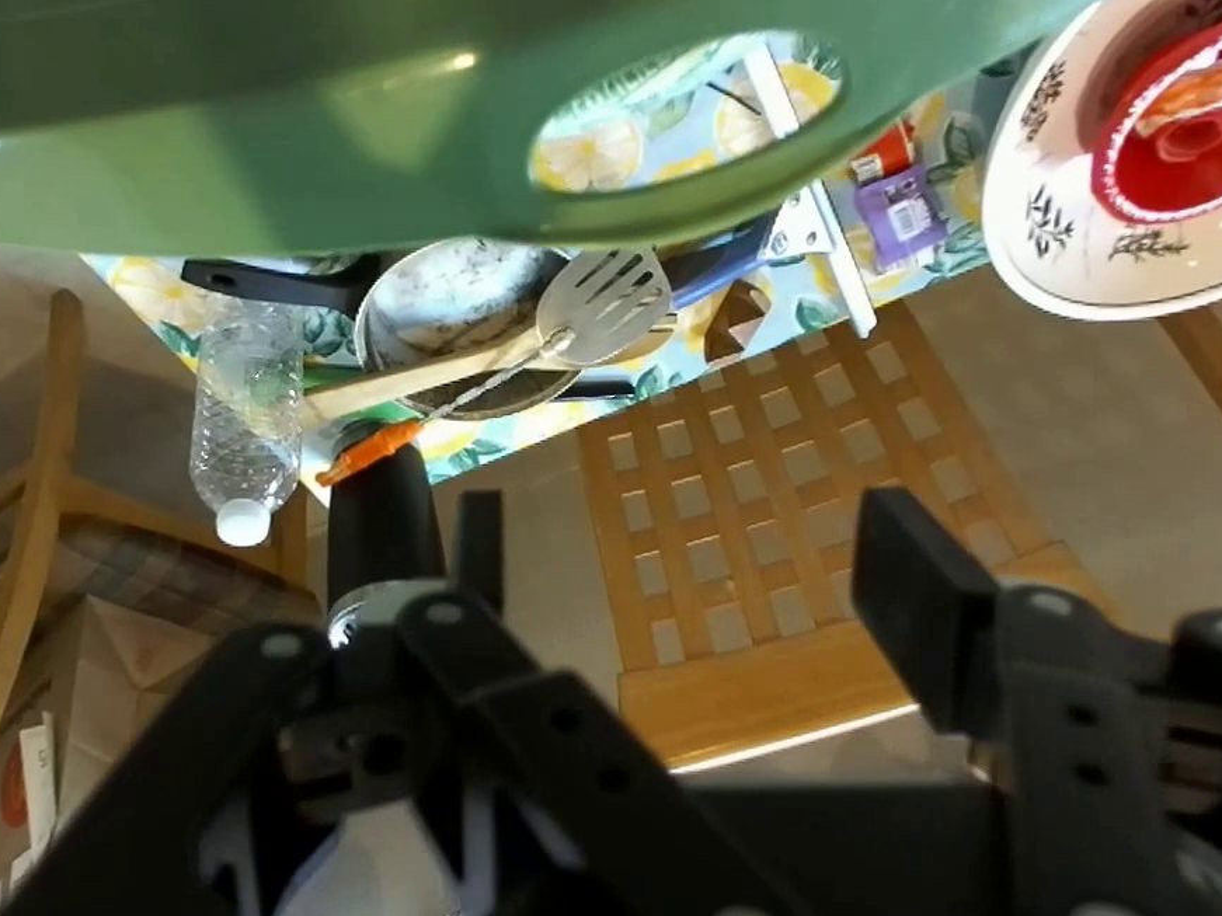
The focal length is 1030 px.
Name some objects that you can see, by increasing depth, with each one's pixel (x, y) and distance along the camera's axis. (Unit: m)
- clear plastic bottle: [244, 456], 0.642 m
- slotted spatula: [588, 281], 0.655 m
- slotted spatula: [598, 305], 0.659 m
- purple box: [901, 212], 0.688 m
- frying pan: [446, 296], 0.707 m
- wooden spoon: [321, 406], 0.712 m
- wooden chair: [724, 504], 1.001 m

